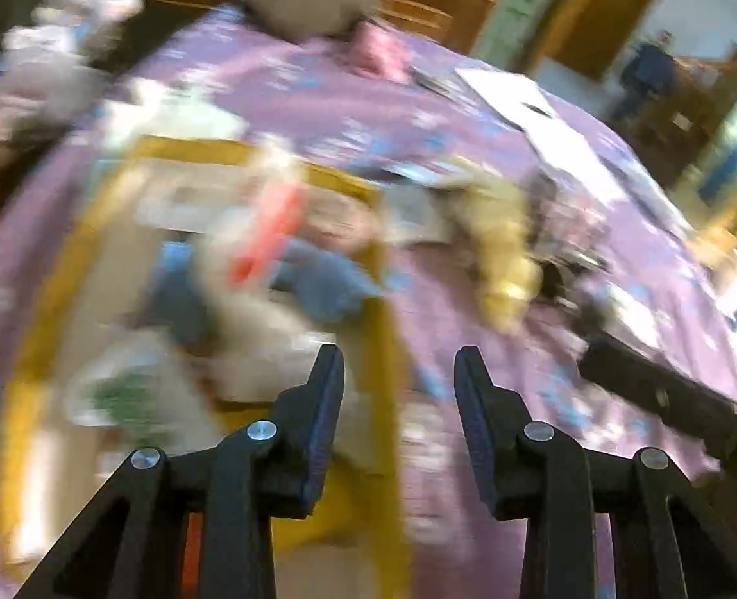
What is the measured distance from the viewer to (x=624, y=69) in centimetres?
242.8

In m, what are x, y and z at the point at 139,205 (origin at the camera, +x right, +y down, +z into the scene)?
(-0.155, -0.059, 0.228)

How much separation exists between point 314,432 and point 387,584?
5.01 inches

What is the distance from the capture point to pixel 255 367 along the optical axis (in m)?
0.192

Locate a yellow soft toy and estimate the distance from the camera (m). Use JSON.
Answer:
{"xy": [498, 242], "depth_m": 0.301}

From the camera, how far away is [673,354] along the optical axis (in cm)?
35.0

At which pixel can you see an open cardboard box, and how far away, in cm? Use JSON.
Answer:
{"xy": [376, 358], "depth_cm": 22.3}

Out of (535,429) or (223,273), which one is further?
(223,273)

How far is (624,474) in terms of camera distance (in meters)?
0.064

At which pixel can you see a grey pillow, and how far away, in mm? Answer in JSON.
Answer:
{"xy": [306, 2], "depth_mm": 451}

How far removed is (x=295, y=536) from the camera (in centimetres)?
16.6

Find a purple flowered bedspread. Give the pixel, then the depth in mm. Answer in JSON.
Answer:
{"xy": [530, 358], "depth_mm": 292}

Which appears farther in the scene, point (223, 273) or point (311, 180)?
point (311, 180)

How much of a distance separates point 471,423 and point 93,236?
223mm

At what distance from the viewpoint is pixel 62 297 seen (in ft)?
0.542

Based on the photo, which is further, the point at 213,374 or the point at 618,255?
the point at 618,255

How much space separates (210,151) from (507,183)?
24.8 centimetres

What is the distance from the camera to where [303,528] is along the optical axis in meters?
0.169

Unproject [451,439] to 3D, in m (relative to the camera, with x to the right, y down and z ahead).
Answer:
(0.052, 0.091, 0.239)

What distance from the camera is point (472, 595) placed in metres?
0.178

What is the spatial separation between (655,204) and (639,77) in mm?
2724
